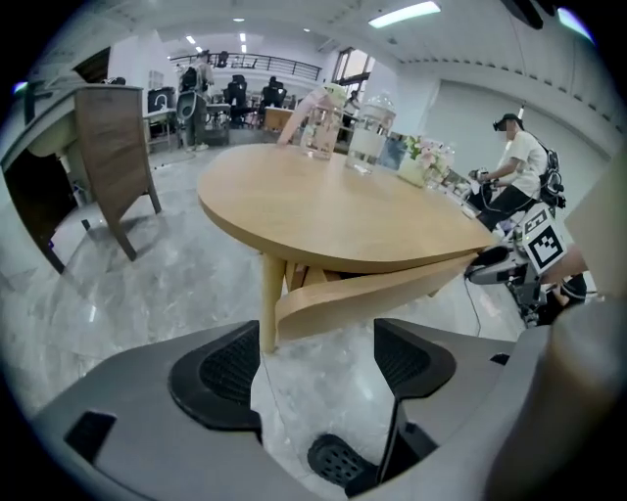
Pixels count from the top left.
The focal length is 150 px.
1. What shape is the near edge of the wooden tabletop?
Curved and rounded
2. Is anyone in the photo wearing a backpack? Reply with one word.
Yes
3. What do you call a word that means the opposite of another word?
An antonym
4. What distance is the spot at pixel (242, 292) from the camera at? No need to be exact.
Its depth is about 20in.
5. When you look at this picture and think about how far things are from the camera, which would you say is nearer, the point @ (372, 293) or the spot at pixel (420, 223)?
It looks like the point @ (372, 293) is nearer.
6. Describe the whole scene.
A wrist-mounted or hand-held gripper with dark fingertips faces a light wooden table that holds clear containers and some flowers. The room is large, with a shiny pale floor and ceiling lights, and there is a dark wooden piece of furniture on the left. A person in a white top is on the right, and others are in the background near desks and chairs.
